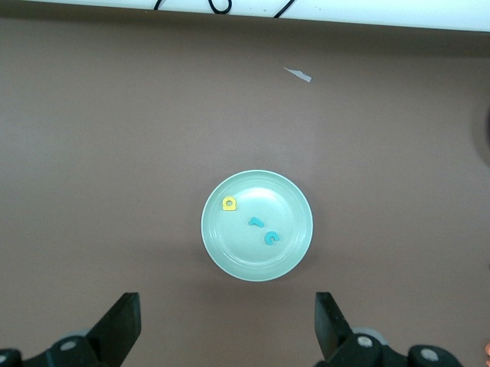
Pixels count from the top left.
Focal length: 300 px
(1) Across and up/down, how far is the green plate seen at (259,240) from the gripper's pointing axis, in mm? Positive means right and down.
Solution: (+31, +69)
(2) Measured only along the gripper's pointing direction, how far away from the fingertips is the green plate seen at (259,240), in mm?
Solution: 374
